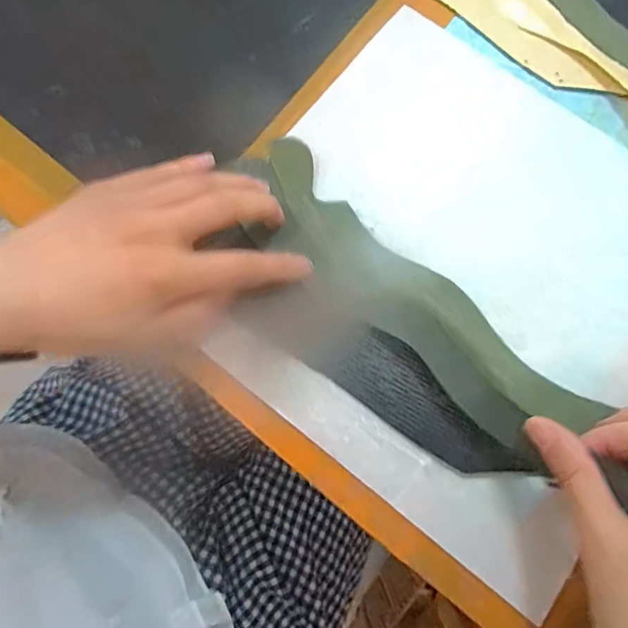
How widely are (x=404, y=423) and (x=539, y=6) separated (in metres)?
0.288

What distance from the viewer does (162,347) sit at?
0.264m

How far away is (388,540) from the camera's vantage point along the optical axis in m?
0.264

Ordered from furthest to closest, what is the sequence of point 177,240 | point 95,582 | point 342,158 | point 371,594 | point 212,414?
point 371,594
point 212,414
point 95,582
point 342,158
point 177,240

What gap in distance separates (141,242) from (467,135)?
0.208 metres

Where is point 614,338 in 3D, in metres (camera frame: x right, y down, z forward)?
(0.173, 0.014, 0.271)

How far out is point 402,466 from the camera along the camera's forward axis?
0.269 metres

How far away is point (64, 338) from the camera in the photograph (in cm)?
24.9

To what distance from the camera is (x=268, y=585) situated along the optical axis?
0.415m

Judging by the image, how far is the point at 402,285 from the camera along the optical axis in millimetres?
280

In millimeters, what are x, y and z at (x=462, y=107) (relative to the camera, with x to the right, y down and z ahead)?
(98, -136, 306)

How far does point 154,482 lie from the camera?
0.415 metres

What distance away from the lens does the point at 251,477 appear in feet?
1.462

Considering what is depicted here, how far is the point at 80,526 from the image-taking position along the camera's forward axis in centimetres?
35.4

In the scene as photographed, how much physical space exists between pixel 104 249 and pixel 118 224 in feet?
0.045

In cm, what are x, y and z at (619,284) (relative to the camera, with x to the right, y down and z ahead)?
(18.3, -1.8, 27.8)

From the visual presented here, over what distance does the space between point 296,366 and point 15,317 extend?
0.445 feet

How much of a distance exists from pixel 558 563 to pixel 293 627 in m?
0.253

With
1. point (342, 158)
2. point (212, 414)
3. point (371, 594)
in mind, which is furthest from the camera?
point (371, 594)

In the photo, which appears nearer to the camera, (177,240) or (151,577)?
(177,240)

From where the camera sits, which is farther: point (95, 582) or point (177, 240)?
point (95, 582)

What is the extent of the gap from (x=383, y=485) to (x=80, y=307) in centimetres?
17.7

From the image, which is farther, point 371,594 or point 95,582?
point 371,594
